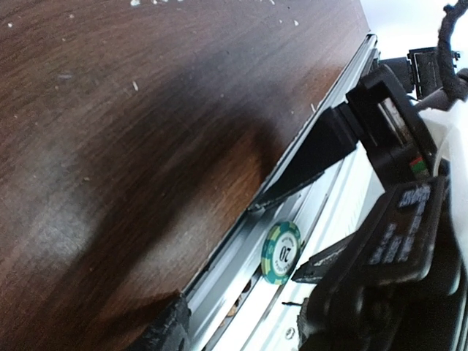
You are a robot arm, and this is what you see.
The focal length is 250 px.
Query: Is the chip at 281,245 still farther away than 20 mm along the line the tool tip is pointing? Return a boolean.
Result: True
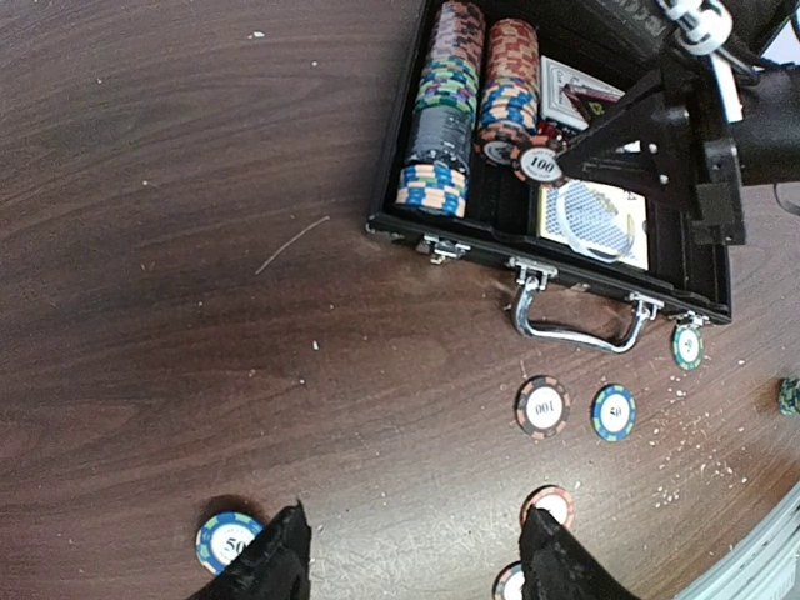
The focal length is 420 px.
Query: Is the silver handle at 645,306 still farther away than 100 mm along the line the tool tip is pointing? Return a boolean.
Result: True
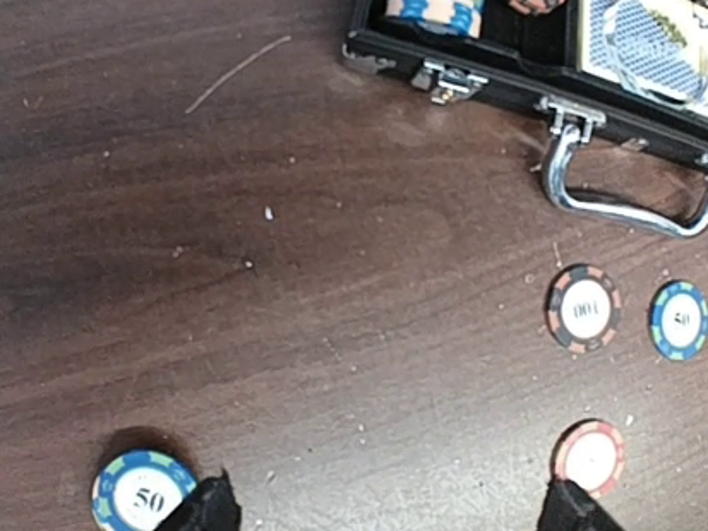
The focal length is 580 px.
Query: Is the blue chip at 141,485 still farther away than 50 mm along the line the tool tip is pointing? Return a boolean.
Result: True
